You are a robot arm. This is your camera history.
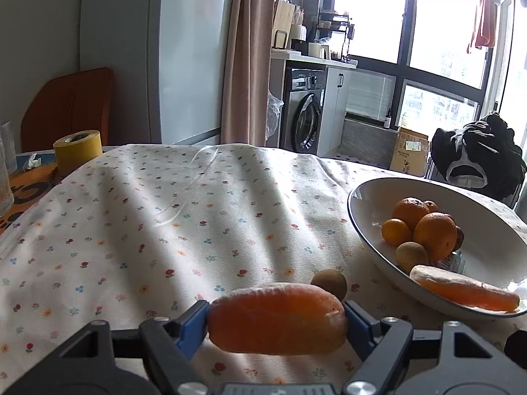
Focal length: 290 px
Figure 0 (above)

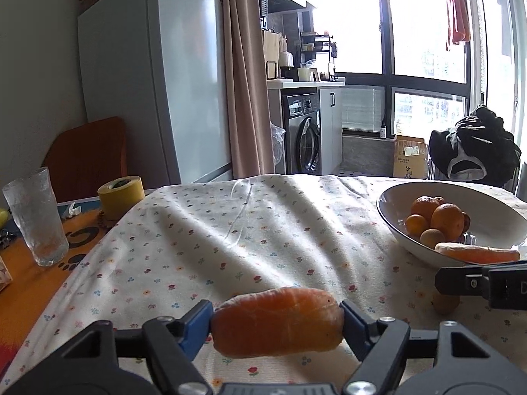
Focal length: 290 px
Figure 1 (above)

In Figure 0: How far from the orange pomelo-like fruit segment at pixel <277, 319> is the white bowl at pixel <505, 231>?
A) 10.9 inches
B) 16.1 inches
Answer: A
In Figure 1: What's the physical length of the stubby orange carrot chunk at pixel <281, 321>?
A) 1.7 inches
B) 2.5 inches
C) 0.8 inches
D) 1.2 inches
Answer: B
